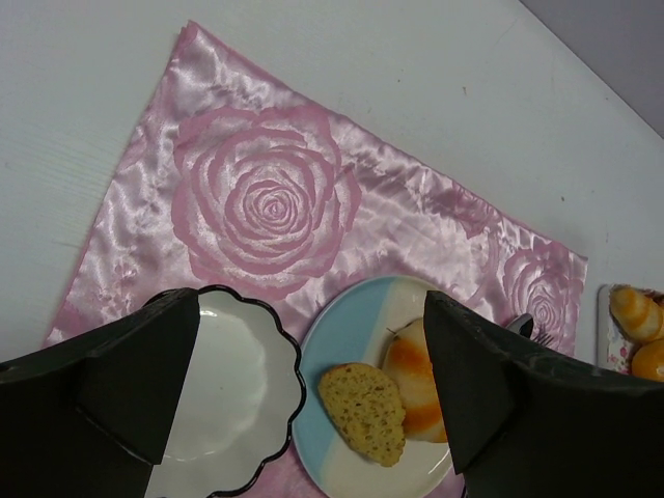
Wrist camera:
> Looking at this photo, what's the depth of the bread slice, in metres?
around 0.322 m
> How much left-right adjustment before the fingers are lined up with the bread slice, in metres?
right by 0.034 m
